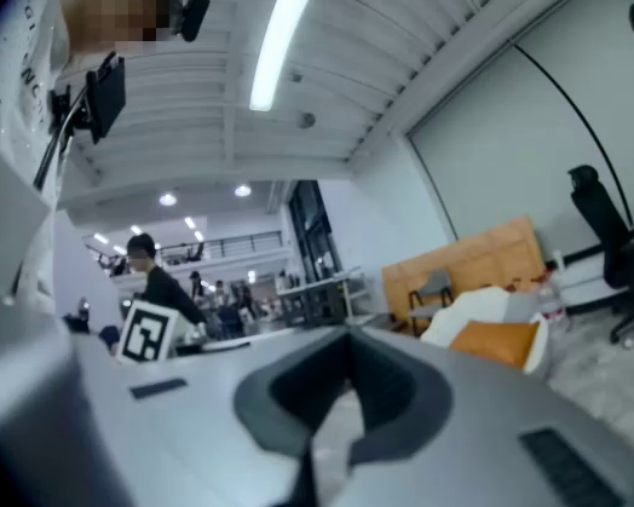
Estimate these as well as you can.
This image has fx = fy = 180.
Prompt: Does point x=483, y=138 appear deeper in the image than the point seen at x=496, y=340?
Response: yep

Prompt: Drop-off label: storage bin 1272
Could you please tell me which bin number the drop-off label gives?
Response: The label gives bin number 1272.

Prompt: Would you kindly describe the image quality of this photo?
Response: The picture is rather soft and blurry, with wide-angle distortion.

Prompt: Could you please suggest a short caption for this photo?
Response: Gripper's view of a busy indoor workspace

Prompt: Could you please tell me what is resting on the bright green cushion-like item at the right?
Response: It's orange, not green.

Prompt: What distance separates point x=390, y=90 from the camera? No need to be exact.
Response: Approximately 1.6 meters.

